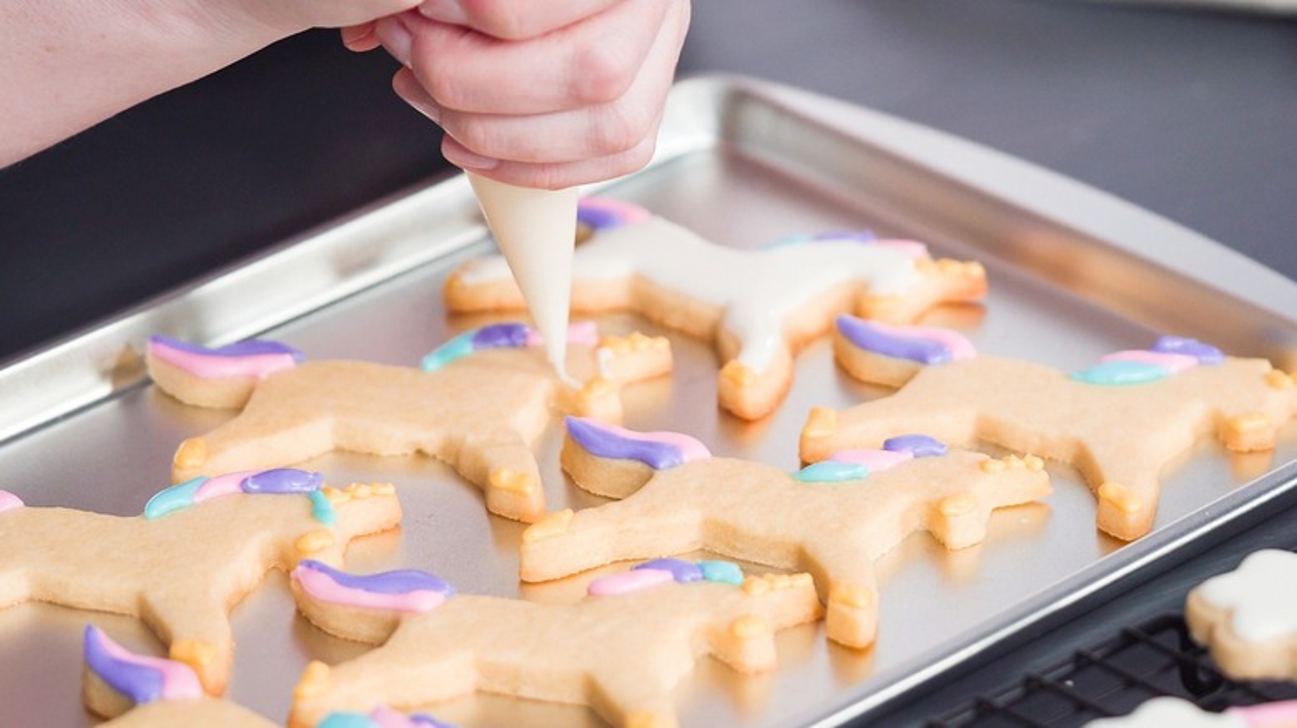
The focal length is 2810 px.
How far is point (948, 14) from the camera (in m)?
0.902
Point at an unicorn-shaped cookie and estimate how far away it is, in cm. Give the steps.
Position in the image: (774, 512)
Edges: (524, 532), (1048, 492)
Size in the image = √((1048 − 524)² + (532 − 492)²) = 526 px
Physical size ≈ 11.6 cm
Depth = focal length × physical size / size in the image = 2810 × 11.6 / 526 = 62.0 cm
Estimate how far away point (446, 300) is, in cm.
72.7
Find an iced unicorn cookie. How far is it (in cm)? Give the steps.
Position in the image: (735, 288)
Edges: (451, 278), (975, 298)
Size in the image = √((975 − 451)² + (298 − 278)²) = 524 px
Physical size ≈ 13.3 cm
Depth = focal length × physical size / size in the image = 2810 × 13.3 / 524 = 71.3 cm
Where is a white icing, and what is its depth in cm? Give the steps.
Position in the image: (730, 275)
Edges: (474, 261), (907, 285)
Size in the image = √((907 − 474)² + (285 − 261)²) = 434 px
Physical size ≈ 11.0 cm
Depth = focal length × physical size / size in the image = 2810 × 11.0 / 434 = 71.2 cm
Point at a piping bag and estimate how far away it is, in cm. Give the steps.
Position in the image: (536, 253)
Edges: (516, 186), (576, 384)
Size in the image = √((576 − 516)² + (384 − 186)²) = 207 px
Physical size ≈ 4.6 cm
Depth = focal length × physical size / size in the image = 2810 × 4.6 / 207 = 62.4 cm
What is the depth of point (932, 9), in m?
0.906
